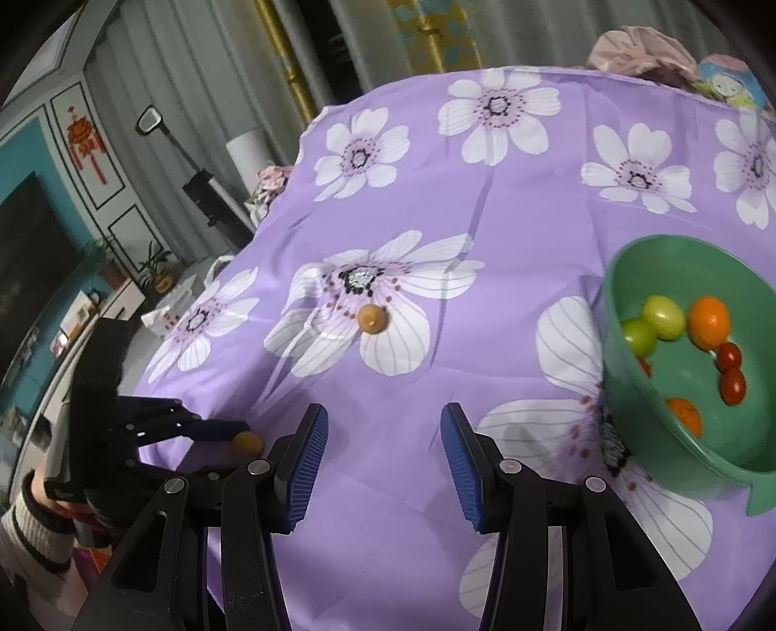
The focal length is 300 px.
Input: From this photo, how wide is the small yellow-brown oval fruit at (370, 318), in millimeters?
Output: 28
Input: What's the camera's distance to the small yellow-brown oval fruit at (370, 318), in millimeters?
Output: 276
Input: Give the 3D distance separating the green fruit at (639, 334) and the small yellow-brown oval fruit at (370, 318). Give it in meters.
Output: 0.231
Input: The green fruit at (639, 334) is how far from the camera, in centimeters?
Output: 16.0
